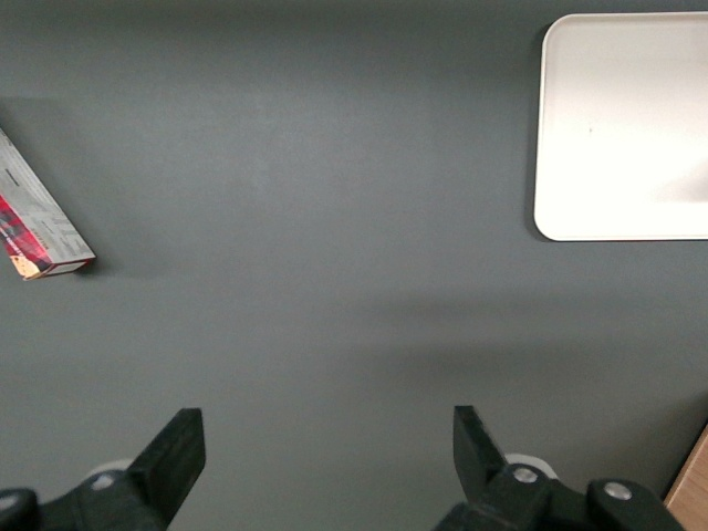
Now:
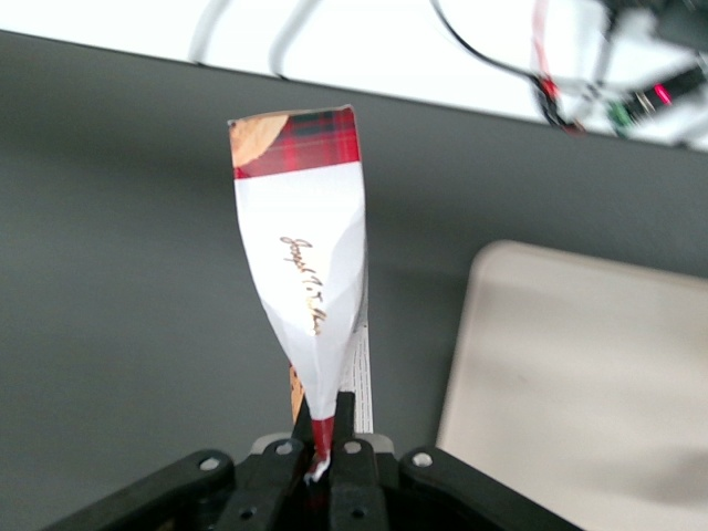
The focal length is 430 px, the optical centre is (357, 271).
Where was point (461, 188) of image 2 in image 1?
out of view
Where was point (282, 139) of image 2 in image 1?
out of view
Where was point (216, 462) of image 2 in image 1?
on the gripper
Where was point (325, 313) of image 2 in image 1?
out of view
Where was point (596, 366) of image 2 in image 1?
[647, 105]
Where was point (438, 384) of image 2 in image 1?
[525, 147]
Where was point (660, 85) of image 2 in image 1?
out of view
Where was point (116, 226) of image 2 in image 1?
[230, 72]
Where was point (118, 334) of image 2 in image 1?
[257, 165]
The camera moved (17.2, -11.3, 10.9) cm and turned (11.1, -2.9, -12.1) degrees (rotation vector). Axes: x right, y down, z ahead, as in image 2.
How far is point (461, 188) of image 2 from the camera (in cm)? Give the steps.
Same point in image 1: out of view, so can't triangulate
Depth ~ 43.4 cm
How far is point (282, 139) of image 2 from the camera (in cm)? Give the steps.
Same point in image 1: out of view, so can't triangulate
Depth ~ 12.2 cm
